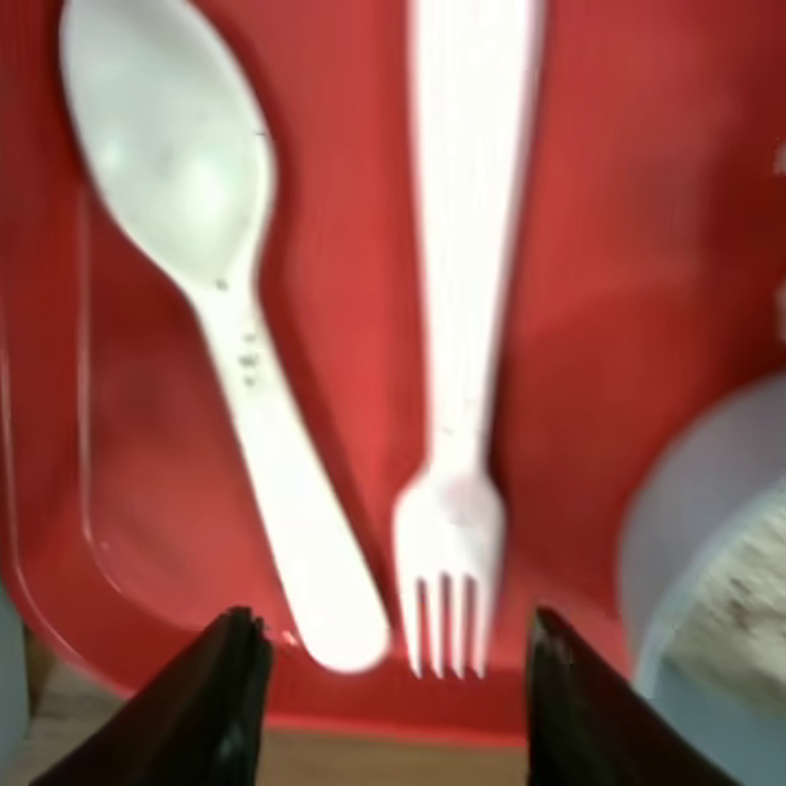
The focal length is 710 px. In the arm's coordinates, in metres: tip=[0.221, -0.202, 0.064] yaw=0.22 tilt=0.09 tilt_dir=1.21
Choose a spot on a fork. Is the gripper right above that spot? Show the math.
Fork: at (461, 287)
Where the gripper would land: (376, 425)
Error right in the picture: about 0.018 m
Error up in the picture: about 0.033 m
Picture right, in the arm's axes = (cos(yaw), sin(yaw)) = (cos(0.22), sin(0.22)) = (0.976, 0.218)
Picture up, in the arm's axes = (-sin(yaw), cos(yaw)) = (-0.218, 0.976)
Move = error right * picture right + error up * picture up = 0.018 * (0.976, 0.218) + 0.033 * (-0.218, 0.976) = (0.010, 0.036) m
Target = tip + move = (0.221, -0.202) + (0.010, 0.036) = (0.231, -0.166) m
Length of the move = sqrt(0.010^2 + 0.036^2) = 0.037 m
Lined up (within 0.02 m)? 0.037 >= 0.02, so no
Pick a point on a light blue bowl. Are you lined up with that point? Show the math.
Light blue bowl: at (680, 525)
Where the gripper would land: (376, 425)
Error right in the picture: about 0.062 m
Error up in the picture: about -0.012 m
Picture right, in the arm's axes = (cos(yaw), sin(yaw)) = (cos(0.22), sin(0.22)) = (0.976, 0.218)
Picture up, in the arm's axes = (-sin(yaw), cos(yaw)) = (-0.218, 0.976)
Move = error right * picture right + error up * picture up = 0.062 * (0.976, 0.218) + (-0.012) * (-0.218, 0.976) = (0.063, 0.002) m
Target = tip + move = (0.221, -0.202) + (0.063, 0.002) = (0.284, -0.200) m
Length of the move = sqrt(0.063^2 + 0.002^2) = 0.063 m
Lined up (within 0.02 m)? 0.063 >= 0.02, so no
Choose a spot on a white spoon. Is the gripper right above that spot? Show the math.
White spoon: at (210, 287)
Where the gripper would land: (376, 425)
Error right in the picture: about -0.034 m
Error up in the picture: about 0.032 m
Picture right, in the arm's axes = (cos(yaw), sin(yaw)) = (cos(0.22), sin(0.22)) = (0.976, 0.218)
Picture up, in the arm's axes = (-sin(yaw), cos(yaw)) = (-0.218, 0.976)
Move = error right * picture right + error up * picture up = -0.034 * (0.976, 0.218) + 0.032 * (-0.218, 0.976) = (-0.040, 0.024) m
Target = tip + move = (0.221, -0.202) + (-0.040, 0.024) = (0.181, -0.178) m
Length of the move = sqrt((-0.040)^2 + 0.024^2) = 0.047 m
Lined up (within 0.02 m)? 0.047 >= 0.02, so no
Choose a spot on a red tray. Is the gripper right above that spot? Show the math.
Red tray: at (614, 394)
Where the gripper would land: (376, 425)
Error right in the picture: about 0.055 m
Error up in the picture: about 0.007 m
Picture right, in the arm's axes = (cos(yaw), sin(yaw)) = (cos(0.22), sin(0.22)) = (0.976, 0.218)
Picture up, in the arm's axes = (-sin(yaw), cos(yaw)) = (-0.218, 0.976)
Move = error right * picture right + error up * picture up = 0.055 * (0.976, 0.218) + 0.007 * (-0.218, 0.976) = (0.052, 0.019) m
Target = tip + move = (0.221, -0.202) + (0.052, 0.019) = (0.273, -0.183) m
Length of the move = sqrt(0.052^2 + 0.019^2) = 0.055 m
Lined up (within 0.02 m)? 0.055 >= 0.02, so no
